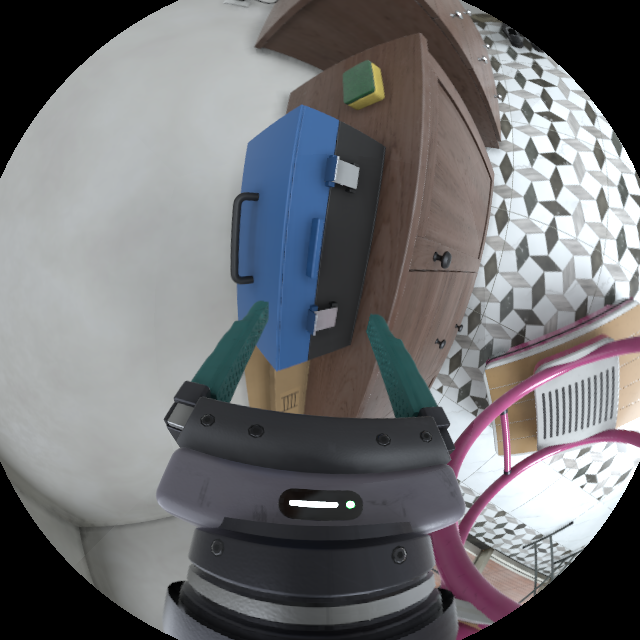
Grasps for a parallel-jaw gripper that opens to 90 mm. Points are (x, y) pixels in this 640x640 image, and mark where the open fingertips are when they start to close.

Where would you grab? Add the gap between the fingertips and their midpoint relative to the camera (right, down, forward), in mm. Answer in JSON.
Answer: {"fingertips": [[349, 110], [387, 95]], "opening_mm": 83, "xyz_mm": [79, -358, 208]}

